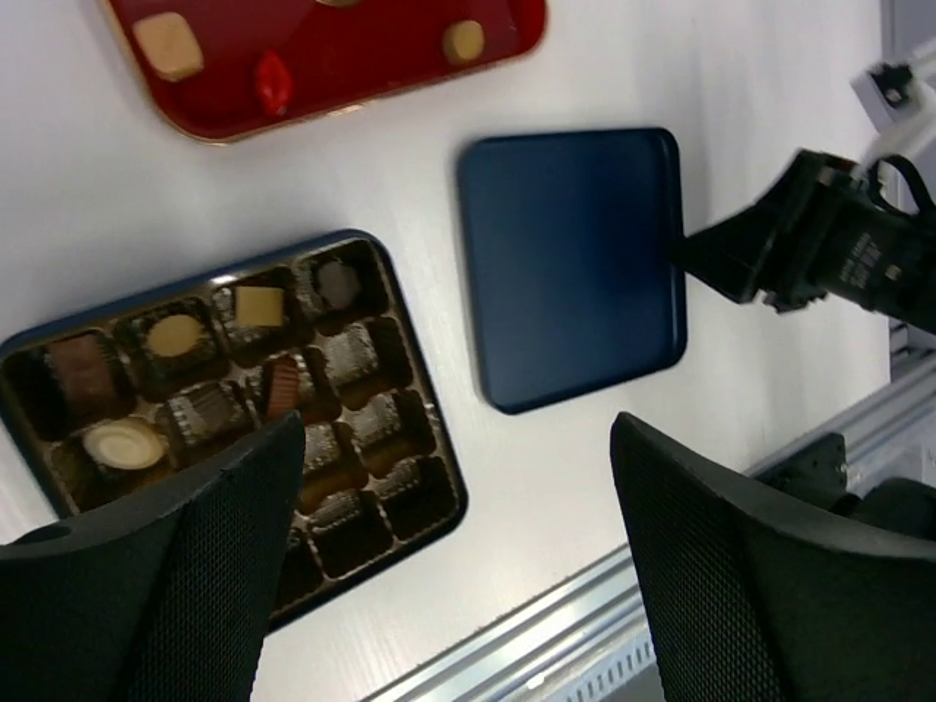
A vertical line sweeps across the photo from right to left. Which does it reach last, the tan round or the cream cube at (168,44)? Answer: The cream cube.
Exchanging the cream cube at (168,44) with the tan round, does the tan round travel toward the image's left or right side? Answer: Left.
